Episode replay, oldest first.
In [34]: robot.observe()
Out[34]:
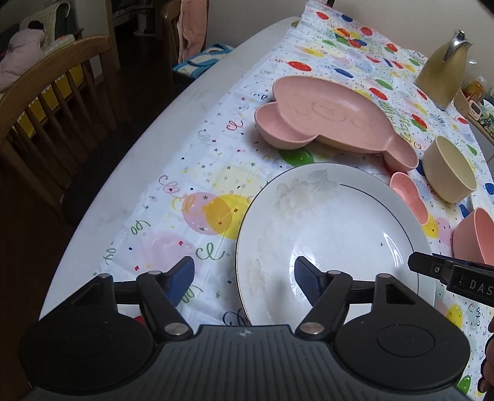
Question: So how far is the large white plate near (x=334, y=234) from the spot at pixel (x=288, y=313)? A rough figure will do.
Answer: 90 mm

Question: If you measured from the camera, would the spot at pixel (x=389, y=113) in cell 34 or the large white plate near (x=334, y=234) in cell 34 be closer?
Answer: the large white plate near (x=334, y=234) in cell 34

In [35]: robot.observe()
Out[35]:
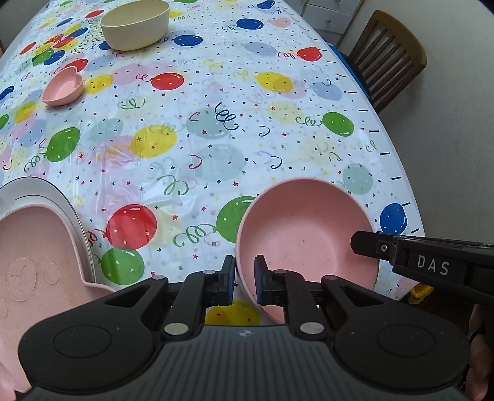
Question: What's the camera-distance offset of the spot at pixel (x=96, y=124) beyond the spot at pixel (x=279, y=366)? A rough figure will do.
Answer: 172 mm

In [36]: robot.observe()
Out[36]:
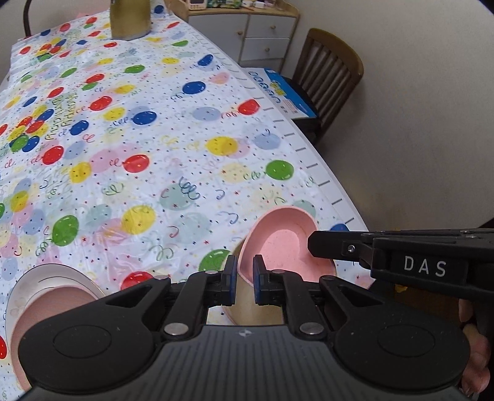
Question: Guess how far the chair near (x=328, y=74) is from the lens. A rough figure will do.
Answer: 907 mm

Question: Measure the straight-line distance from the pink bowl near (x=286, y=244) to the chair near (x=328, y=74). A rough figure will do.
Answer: 1035 mm

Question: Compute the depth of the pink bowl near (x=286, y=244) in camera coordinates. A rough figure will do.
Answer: 180 mm

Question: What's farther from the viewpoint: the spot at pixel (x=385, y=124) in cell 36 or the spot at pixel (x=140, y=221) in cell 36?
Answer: the spot at pixel (x=385, y=124) in cell 36

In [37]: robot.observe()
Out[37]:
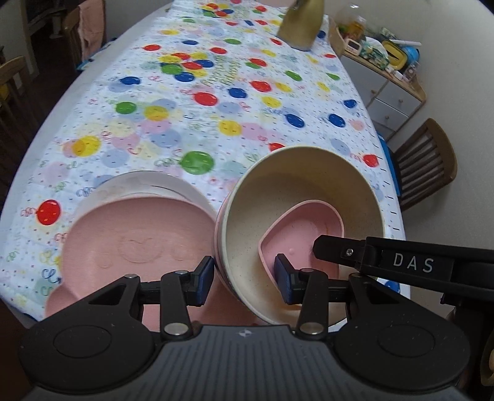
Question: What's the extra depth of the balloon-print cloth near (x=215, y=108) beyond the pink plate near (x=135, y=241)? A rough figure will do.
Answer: 164 mm

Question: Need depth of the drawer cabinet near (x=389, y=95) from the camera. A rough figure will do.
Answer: 916 mm

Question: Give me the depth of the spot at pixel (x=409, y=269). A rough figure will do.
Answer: 77 mm

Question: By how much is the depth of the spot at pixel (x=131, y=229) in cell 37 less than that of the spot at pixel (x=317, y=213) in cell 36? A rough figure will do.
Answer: 86 mm

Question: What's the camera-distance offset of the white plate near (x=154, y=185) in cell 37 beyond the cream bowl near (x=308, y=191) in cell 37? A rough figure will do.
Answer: 129 mm

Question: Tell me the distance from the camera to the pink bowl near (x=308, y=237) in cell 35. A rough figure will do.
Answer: 191 mm

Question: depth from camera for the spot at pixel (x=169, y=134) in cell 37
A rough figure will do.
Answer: 365 mm

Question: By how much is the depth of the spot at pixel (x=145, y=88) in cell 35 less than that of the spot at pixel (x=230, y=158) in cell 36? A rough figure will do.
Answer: 121 mm

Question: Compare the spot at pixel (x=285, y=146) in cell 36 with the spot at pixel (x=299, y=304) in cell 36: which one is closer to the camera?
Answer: the spot at pixel (x=299, y=304) in cell 36

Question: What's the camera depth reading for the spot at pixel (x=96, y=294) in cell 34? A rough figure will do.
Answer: 79 mm

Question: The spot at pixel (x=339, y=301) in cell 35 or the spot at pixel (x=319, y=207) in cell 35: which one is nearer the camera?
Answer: the spot at pixel (x=339, y=301) in cell 35

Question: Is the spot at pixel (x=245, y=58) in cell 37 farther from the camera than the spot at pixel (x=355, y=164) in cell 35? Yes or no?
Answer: yes

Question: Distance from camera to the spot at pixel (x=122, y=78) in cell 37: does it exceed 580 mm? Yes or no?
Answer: no

